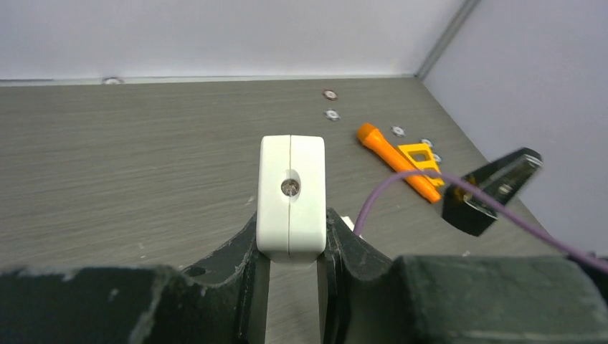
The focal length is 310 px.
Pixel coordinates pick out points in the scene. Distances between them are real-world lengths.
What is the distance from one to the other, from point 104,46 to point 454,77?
918 millimetres

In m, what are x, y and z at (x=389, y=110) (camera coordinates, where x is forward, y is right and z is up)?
(0.854, 0.236, 0.174)

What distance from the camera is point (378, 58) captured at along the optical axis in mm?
915

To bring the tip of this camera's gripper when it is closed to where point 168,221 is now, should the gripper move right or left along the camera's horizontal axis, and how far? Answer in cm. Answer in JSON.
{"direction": "left", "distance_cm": 21.4}

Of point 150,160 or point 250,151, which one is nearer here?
point 150,160

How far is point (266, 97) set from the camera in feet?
2.42

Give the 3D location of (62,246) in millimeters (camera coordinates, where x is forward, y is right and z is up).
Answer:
(428, -337, -103)

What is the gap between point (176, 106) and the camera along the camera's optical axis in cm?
64.2

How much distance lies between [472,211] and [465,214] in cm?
1.7

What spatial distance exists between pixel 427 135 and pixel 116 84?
75.3cm

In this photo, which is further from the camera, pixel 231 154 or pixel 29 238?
pixel 231 154

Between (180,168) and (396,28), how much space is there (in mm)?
687

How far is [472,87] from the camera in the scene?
0.90 metres

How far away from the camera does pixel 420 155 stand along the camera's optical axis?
2.509ft

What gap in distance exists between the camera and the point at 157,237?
0.47 metres

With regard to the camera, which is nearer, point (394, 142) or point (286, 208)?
point (286, 208)

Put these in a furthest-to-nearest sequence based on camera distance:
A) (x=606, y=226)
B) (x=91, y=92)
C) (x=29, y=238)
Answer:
(x=606, y=226) → (x=91, y=92) → (x=29, y=238)

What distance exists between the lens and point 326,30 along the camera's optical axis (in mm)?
771

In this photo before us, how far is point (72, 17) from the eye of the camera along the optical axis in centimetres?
54.2

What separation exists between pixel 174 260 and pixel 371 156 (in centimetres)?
46.7

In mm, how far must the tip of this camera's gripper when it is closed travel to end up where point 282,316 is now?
366

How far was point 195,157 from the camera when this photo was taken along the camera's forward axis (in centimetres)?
58.0

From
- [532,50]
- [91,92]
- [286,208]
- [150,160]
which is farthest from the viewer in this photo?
[532,50]

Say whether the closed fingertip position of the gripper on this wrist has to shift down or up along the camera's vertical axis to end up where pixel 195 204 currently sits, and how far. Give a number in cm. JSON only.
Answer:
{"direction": "down", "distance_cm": 3.5}

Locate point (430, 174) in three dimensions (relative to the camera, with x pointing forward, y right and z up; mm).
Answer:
(690, 283, -3)

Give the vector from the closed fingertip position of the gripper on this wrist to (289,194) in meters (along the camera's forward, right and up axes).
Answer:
(-0.061, -0.001, 0.012)

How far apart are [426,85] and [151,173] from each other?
2.887 ft
